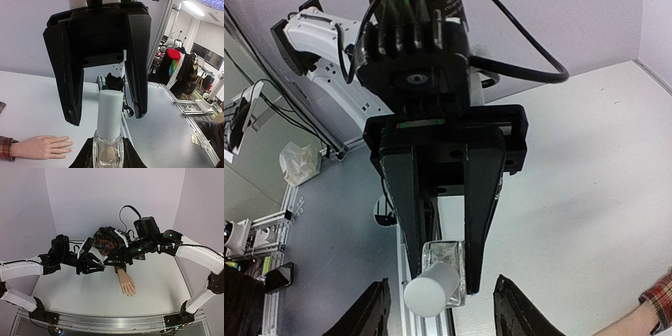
> The cap seen at 430,293 — depth?
[A] 0.077 m
[B] 0.165 m
A
> please estimate depth for the point at 318,27
[A] 0.255 m
[B] 0.527 m
A
> Give the depth of the point at 558,273 relative to the camera.
[A] 0.351 m
[B] 0.657 m
[C] 1.232 m
A
> How far away from the viewer does the point at 374,187 sit?
[A] 0.616 m
[B] 1.027 m
[C] 0.369 m
A
> Distance of the point at 369,316 from the lens?
[A] 0.072 m
[B] 0.036 m
A
> Estimate the camera's range to the point at 508,122.
[A] 0.071 m
[B] 0.138 m
B
> Am I right that the point at 478,210 is closer to the camera than the point at 564,298, or not?
[A] Yes
[B] No
A
